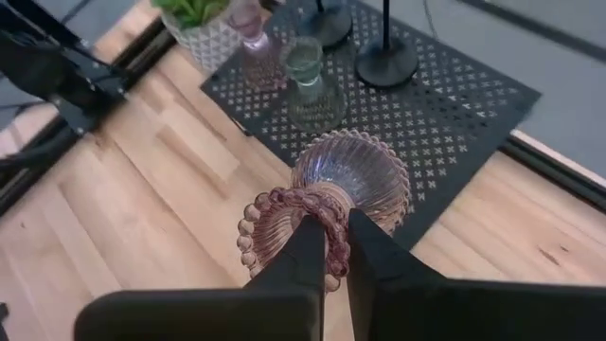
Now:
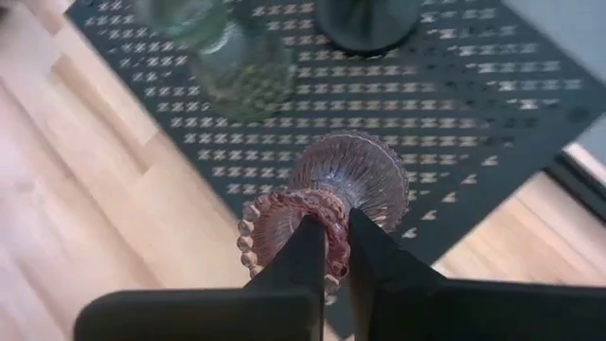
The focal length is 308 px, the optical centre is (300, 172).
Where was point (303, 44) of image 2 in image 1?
[350, 87]
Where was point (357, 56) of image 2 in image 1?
[382, 90]
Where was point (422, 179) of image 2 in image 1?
[434, 152]
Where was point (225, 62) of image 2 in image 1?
[313, 93]
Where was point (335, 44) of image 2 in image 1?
[369, 83]
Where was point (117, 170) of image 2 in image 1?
[204, 200]
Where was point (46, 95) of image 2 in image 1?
[151, 153]
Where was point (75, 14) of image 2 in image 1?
[205, 86]
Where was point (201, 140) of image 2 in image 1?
[290, 147]
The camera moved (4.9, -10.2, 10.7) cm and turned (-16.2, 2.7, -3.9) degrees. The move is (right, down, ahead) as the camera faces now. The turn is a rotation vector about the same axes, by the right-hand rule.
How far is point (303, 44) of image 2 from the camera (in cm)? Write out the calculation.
Match in image 1: (350, 87)
Lens distortion: small
With the camera's turn undone = (350, 87) rotated by (16.2, -2.7, 3.9) degrees = (350, -13)
Parallax in y = -13 - 44 = -57 px
Pixels from centre = -13 - 172 = -185 px
Depth = (focal length · move down - pixels from centre · move ahead) / parallax = (308 · (-10.2) - (-185) · 10.7) / (-57) = (-3141.6 - (-1979.5)) / (-57) = -1162.1 / (-57) = 20.4 cm
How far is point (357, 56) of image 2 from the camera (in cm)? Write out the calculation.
Match in image 1: (382, 90)
Lens distortion: small
With the camera's turn undone = (382, 90) rotated by (16.2, -2.7, 3.9) degrees = (385, -6)
Parallax in y = -6 - 56 = -62 px
Pixels from centre = -6 - 172 = -178 px
Depth = (focal length · move down - pixels from centre · move ahead) / parallax = (308 · (-10.2) - (-178) · 10.7) / (-62) = (-3141.6 - (-1904.6)) / (-62) = -1237 / (-62) = 20.0 cm
